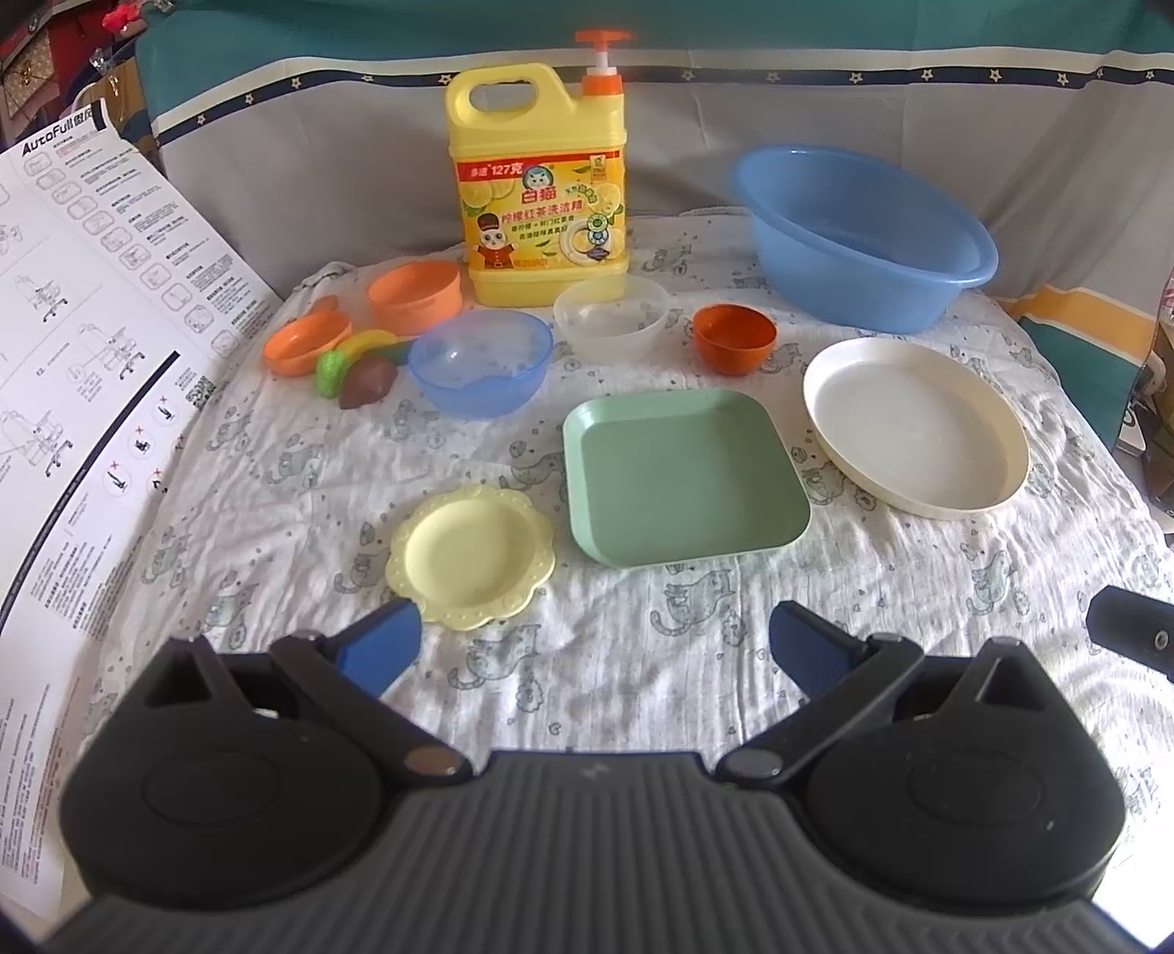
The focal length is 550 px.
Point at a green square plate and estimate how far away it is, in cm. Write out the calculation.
Position in the image: (683, 475)
Endpoints: (566, 486), (792, 463)
Apparent span = √((792 − 566)² + (486 − 463)²) = 227 px
Real span ≈ 14.5 cm
Depth = focal length × real span ÷ apparent span = 550 × 14.5 ÷ 227 = 35.1 cm
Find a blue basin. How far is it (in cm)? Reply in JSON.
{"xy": [861, 233], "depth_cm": 53.7}
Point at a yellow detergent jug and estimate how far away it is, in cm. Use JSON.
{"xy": [542, 199], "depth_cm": 41.7}
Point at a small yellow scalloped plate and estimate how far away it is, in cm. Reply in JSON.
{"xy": [470, 556], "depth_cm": 30.7}
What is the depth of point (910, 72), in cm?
39.2
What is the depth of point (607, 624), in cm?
27.6
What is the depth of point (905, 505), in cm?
30.4
